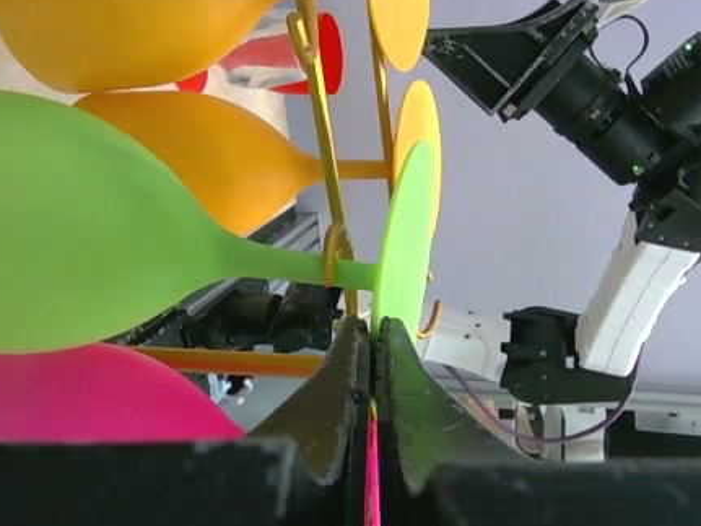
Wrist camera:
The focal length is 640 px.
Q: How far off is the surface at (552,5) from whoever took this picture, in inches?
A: The depth is 20.2 in.
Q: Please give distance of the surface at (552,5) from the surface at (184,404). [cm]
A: Straight line: 44.6 cm.
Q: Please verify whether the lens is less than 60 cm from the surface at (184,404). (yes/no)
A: yes
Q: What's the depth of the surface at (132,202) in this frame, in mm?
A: I'd say 147 mm.
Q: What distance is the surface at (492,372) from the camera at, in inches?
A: That's 26.8 in.
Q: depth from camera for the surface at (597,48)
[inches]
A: I'd say 32.6 in.
